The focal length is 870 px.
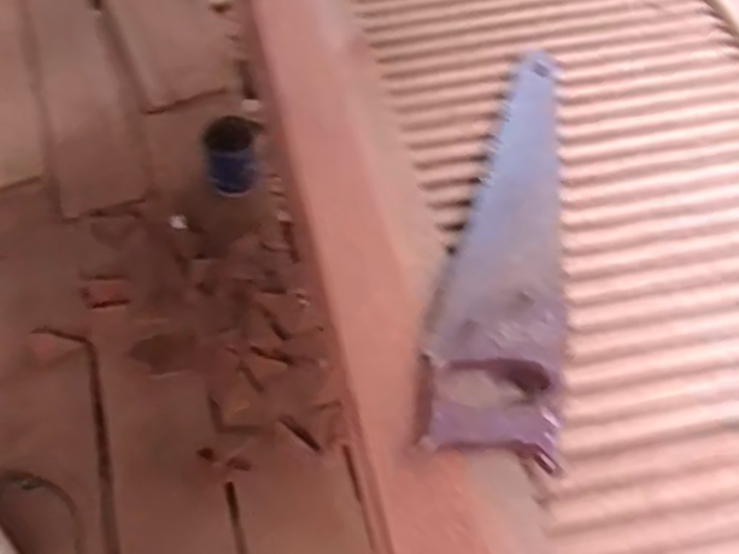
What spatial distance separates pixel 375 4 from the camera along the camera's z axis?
3.122 feet

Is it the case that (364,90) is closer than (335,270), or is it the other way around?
(335,270)

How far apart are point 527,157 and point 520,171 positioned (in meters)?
0.022

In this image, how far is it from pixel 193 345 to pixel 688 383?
1.051m

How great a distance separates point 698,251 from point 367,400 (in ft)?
1.089

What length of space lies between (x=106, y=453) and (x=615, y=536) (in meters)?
1.050

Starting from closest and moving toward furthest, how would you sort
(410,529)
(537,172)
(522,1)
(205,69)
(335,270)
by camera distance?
1. (410,529)
2. (335,270)
3. (537,172)
4. (522,1)
5. (205,69)

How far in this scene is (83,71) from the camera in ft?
6.474

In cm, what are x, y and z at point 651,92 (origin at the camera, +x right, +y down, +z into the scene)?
(28.2, -18.7, 88.8)

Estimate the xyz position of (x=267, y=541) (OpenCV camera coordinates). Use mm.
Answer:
(-173, 442, 1462)

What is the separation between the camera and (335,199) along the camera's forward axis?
763 millimetres

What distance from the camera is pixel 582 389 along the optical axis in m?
0.688

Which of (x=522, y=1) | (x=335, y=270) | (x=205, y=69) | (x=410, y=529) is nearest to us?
(x=410, y=529)

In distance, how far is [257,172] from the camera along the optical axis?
66.87 inches

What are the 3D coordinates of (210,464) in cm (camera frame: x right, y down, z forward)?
(-26.7, 31.1, 144.7)

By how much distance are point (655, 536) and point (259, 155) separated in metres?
1.218

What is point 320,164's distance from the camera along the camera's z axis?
0.783m

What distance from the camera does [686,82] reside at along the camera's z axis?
0.896 m

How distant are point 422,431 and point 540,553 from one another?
11.5 cm

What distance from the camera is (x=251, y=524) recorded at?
1456 mm

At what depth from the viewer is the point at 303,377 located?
5.006 ft

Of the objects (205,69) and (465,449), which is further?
(205,69)

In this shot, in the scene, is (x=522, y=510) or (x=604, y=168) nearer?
(x=522, y=510)
